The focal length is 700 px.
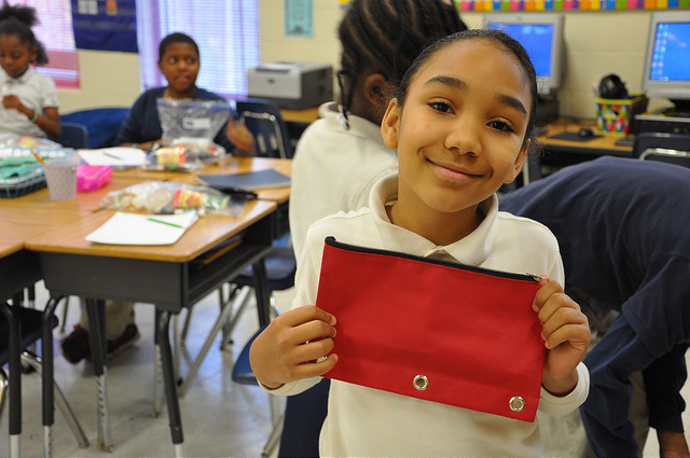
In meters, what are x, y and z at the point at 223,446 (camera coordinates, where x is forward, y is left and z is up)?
(2.40, 0.42, -0.75)

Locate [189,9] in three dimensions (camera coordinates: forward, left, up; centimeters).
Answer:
(555, 124, 175)

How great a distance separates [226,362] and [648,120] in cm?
242

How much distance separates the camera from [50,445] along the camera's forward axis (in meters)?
2.11

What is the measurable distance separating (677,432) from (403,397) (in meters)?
1.00

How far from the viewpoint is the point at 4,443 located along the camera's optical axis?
2.35m

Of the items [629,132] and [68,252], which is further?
[629,132]

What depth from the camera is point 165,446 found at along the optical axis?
7.77 feet

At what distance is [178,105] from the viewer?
2924mm

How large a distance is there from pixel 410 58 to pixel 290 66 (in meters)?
3.40

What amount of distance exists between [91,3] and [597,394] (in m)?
5.51

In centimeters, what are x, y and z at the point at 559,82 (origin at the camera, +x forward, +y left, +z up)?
(417, -128, 88)

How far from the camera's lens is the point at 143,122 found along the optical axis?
3.34 metres

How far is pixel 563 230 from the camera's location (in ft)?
5.23

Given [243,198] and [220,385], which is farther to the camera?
[220,385]

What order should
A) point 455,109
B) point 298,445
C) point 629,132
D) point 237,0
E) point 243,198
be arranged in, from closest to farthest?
point 455,109, point 298,445, point 243,198, point 629,132, point 237,0

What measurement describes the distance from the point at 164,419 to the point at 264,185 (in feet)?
3.05

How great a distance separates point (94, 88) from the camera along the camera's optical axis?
588 centimetres

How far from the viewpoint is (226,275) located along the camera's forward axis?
2.12m

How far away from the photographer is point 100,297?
6.35ft

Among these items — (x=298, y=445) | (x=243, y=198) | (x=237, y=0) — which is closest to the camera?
(x=298, y=445)

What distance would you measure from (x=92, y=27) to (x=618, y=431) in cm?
550

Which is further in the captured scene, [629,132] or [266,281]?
[629,132]
